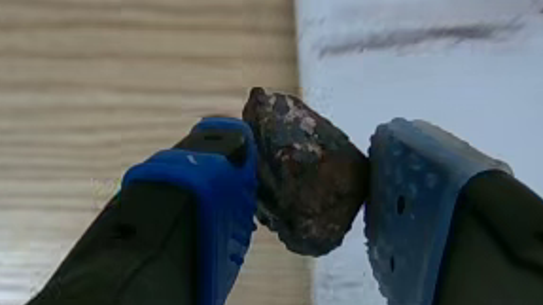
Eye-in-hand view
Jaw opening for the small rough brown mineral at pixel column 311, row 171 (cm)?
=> roughly 2.4 cm
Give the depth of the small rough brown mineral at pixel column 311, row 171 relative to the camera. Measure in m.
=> roughly 0.131 m
